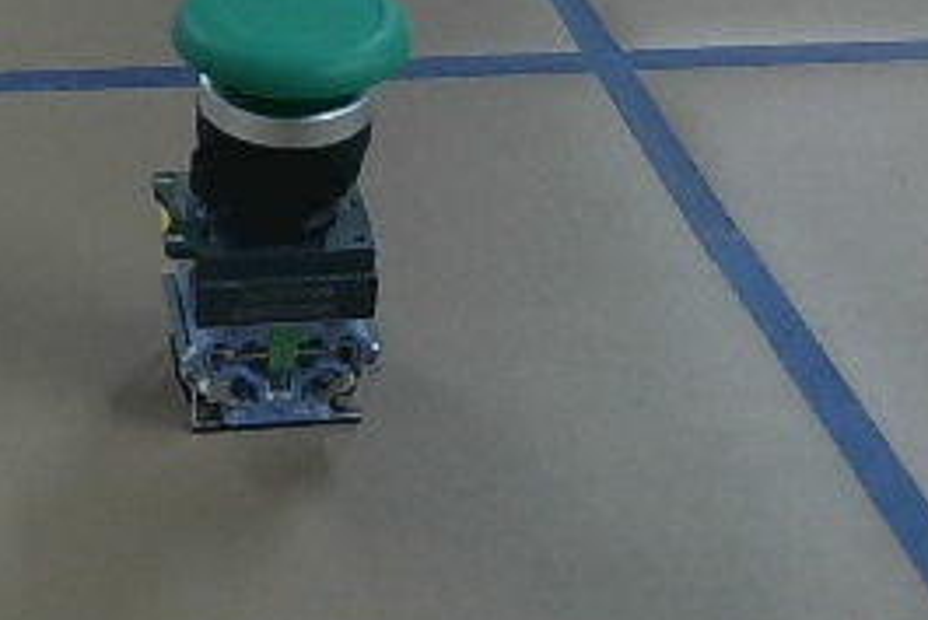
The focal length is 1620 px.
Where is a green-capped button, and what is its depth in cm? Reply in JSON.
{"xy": [292, 36], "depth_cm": 25.7}
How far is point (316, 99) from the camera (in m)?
0.25
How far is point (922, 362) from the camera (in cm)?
32.2
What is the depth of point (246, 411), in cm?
29.8
